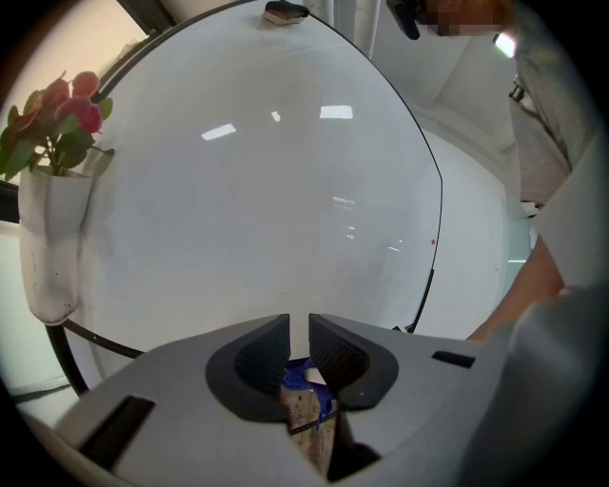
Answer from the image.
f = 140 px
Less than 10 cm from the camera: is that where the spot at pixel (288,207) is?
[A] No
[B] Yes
[A] No

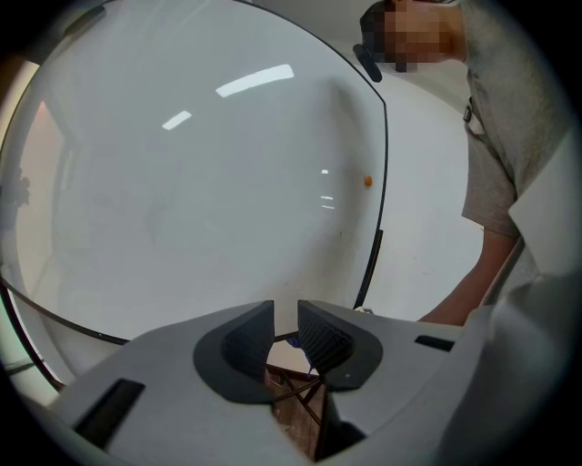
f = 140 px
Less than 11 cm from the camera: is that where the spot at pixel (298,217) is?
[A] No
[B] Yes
[A] No

